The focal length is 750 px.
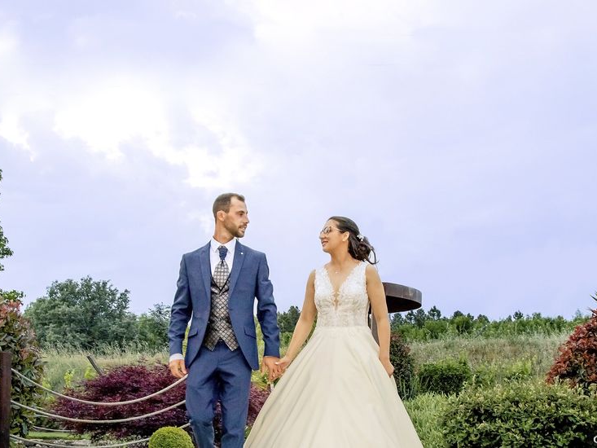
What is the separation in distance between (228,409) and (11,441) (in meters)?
3.69

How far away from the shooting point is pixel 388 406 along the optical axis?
608cm

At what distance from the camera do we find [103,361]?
21.4 metres

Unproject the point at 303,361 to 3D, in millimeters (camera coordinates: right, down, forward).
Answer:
(41, 1157, 6319)

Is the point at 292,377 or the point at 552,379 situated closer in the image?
the point at 292,377

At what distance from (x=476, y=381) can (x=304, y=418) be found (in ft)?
33.7

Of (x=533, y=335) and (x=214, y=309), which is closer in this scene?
(x=214, y=309)

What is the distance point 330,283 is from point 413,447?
151 cm

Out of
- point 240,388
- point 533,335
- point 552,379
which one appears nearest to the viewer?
point 240,388

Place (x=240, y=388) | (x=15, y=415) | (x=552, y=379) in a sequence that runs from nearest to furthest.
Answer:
(x=240, y=388)
(x=15, y=415)
(x=552, y=379)

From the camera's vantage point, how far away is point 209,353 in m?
5.52

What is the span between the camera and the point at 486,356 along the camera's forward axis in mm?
21862

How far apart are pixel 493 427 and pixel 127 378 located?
527cm

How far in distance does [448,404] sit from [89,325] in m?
26.1

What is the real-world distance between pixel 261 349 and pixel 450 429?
6.58m

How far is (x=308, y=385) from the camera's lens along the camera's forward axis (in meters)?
6.11

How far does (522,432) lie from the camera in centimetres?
800

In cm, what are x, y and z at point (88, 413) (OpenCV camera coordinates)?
(-298, 269, 1056)

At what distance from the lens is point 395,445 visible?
231 inches

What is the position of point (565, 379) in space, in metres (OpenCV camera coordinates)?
(3.39, 1.98, 9.59)

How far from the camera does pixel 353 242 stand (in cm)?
656

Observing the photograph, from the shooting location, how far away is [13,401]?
7.61 metres

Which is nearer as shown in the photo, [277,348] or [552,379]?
[277,348]
